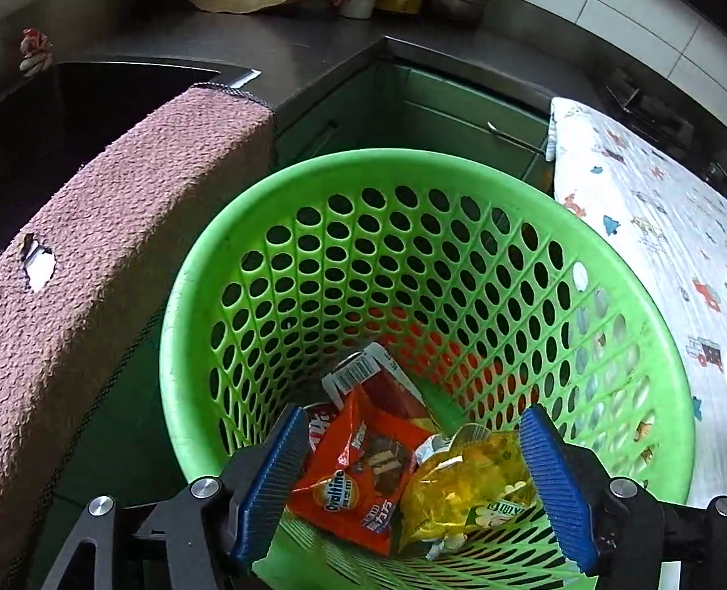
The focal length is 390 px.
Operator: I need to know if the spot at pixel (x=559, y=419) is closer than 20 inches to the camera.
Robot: yes
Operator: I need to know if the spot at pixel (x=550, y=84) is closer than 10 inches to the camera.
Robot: no
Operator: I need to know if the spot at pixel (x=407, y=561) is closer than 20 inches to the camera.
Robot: yes
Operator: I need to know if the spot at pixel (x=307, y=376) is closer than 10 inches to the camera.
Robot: no
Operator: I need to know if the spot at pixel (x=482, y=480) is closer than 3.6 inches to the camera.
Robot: no
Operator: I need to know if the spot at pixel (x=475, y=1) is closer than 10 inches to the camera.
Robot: no
